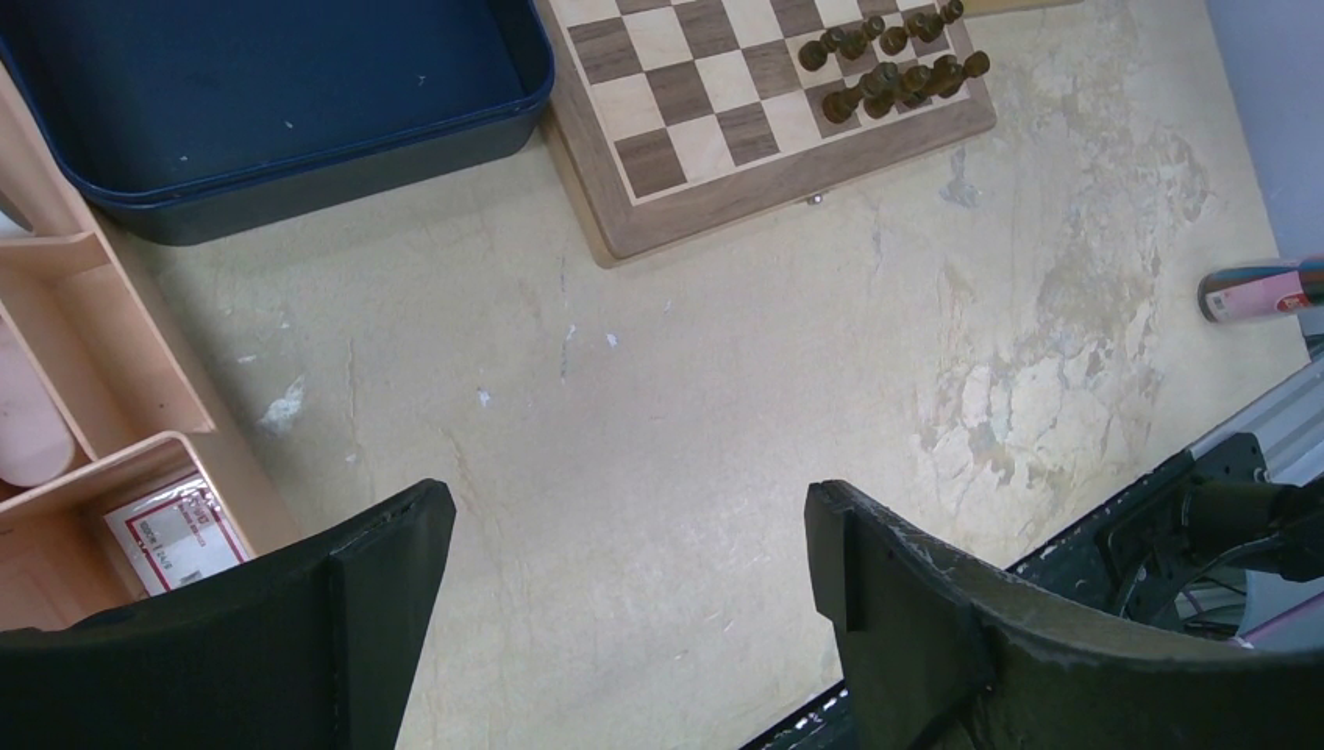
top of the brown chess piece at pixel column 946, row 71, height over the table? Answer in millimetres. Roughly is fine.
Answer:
58 millimetres.
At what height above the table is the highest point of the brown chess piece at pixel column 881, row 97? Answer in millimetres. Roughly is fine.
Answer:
49 millimetres.
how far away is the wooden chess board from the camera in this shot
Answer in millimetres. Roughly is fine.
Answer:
345 millimetres.
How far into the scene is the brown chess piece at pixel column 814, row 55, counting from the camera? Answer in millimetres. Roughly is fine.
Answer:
374 millimetres.
